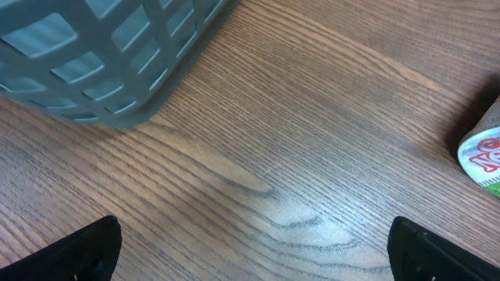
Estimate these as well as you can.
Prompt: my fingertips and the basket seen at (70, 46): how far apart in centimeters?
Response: Around 10.3 cm to the basket seen at (70, 46).

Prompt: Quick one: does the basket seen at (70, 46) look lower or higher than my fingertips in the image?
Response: The basket seen at (70, 46) is higher in the image.

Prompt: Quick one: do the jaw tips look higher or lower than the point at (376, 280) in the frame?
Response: In the frame, the jaw tips appear higher than the point at (376, 280).

